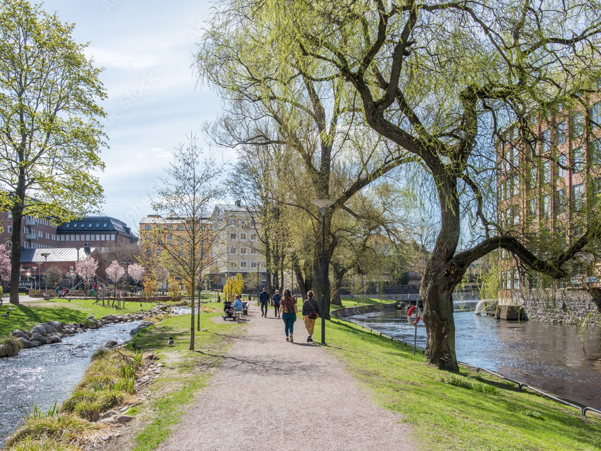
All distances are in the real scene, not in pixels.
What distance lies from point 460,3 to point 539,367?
13.6 metres

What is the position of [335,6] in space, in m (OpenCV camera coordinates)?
(0.69, -4.28, 9.11)

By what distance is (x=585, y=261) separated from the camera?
30.5ft

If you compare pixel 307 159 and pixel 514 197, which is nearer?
pixel 514 197

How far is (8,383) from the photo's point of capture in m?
11.1

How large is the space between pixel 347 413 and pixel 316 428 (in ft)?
2.65

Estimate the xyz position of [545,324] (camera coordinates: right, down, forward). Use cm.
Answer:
(1862, 749, 3555)

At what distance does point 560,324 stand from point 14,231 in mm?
36796

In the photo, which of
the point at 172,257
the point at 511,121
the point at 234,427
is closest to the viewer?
the point at 234,427

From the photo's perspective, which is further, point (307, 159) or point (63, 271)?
point (63, 271)

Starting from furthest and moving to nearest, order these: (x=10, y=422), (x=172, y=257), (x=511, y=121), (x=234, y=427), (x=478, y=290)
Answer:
(x=172, y=257) > (x=478, y=290) > (x=511, y=121) > (x=10, y=422) > (x=234, y=427)

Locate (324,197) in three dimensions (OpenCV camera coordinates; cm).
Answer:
(105, -120, 2025)

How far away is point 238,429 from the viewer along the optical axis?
5993 mm

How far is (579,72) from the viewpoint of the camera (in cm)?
889

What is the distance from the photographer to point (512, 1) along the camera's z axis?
9118mm

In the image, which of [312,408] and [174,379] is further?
[174,379]

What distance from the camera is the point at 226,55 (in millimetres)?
11834

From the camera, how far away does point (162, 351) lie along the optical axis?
1272 centimetres

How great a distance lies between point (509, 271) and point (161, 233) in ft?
34.6

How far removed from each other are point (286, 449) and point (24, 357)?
42.3 ft

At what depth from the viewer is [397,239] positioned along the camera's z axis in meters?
21.9

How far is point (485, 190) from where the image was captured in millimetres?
9583

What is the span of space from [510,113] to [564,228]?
8.63 ft
